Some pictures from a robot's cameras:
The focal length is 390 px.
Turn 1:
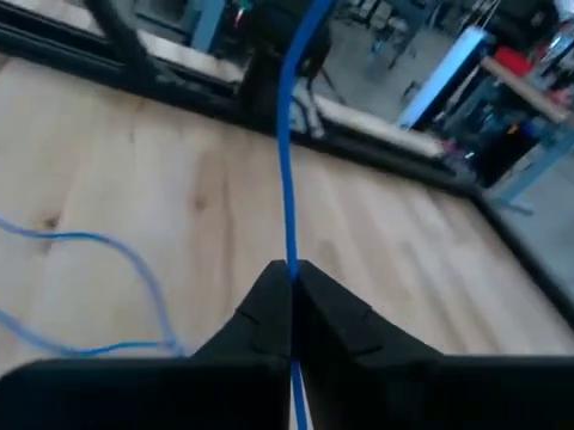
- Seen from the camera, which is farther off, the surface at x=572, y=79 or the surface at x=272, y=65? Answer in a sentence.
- Of the surface at x=572, y=79 and the surface at x=272, y=65, the more distant from the viewpoint is the surface at x=572, y=79.
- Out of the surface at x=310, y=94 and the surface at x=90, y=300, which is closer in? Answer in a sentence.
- Between the surface at x=310, y=94 and the surface at x=90, y=300, the one that comes first in depth is the surface at x=90, y=300.
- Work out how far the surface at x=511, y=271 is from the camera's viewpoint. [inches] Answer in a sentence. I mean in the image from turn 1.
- The depth of the surface at x=511, y=271 is 20.1 inches.
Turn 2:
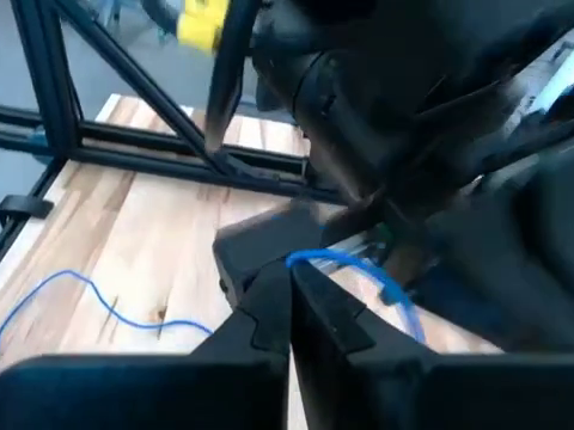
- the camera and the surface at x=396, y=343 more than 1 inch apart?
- Yes
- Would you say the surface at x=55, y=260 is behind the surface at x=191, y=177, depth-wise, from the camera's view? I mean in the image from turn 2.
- No
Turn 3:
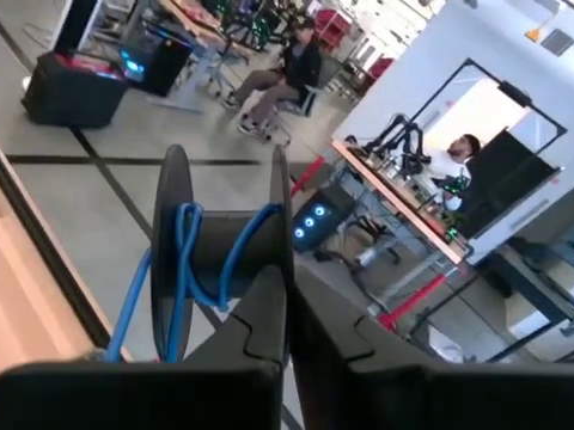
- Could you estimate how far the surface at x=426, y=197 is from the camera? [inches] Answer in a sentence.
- The z-distance from the camera to the surface at x=426, y=197 is 121.1 inches.
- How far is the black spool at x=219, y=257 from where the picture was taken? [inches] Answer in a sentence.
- The z-distance from the camera to the black spool at x=219, y=257 is 4.7 inches.
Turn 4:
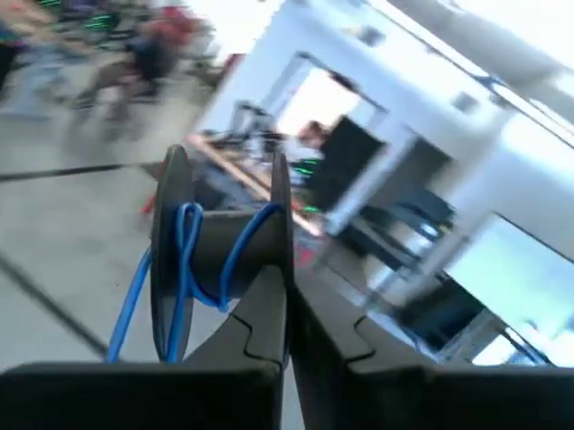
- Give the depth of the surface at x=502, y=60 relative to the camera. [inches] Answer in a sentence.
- In camera coordinates, the surface at x=502, y=60 has a depth of 125.4 inches.
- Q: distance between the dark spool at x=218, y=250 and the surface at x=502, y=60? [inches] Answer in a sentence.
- The actual distance between the dark spool at x=218, y=250 and the surface at x=502, y=60 is close to 146.4 inches.
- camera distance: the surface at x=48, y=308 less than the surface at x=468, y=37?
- Yes
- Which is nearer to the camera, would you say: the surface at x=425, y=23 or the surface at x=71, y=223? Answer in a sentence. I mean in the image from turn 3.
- Measured from the camera, the closer of the surface at x=425, y=23 and the surface at x=71, y=223 is the surface at x=71, y=223.
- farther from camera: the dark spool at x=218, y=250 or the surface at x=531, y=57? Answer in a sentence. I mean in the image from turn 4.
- Comparing the dark spool at x=218, y=250 with the surface at x=531, y=57, the object at greater depth is the surface at x=531, y=57.
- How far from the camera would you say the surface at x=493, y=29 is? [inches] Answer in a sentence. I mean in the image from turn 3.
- The surface at x=493, y=29 lies at roughly 172.2 inches from the camera.
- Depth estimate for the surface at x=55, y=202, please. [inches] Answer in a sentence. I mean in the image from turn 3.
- The estimated depth of the surface at x=55, y=202 from the camera is 69.7 inches.
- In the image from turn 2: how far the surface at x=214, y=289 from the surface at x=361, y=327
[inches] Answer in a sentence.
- The actual distance between the surface at x=214, y=289 and the surface at x=361, y=327 is close to 14.7 inches.
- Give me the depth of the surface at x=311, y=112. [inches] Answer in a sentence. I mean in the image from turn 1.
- Looking through the camera, the surface at x=311, y=112 is about 19.5 inches away.
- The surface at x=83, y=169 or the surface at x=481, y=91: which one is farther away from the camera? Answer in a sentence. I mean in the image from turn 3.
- Between the surface at x=83, y=169 and the surface at x=481, y=91, the greater distance from the camera belongs to the surface at x=481, y=91.
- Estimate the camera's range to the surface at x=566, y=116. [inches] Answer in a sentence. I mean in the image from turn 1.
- The camera is separated from the surface at x=566, y=116 by 101.7 inches.
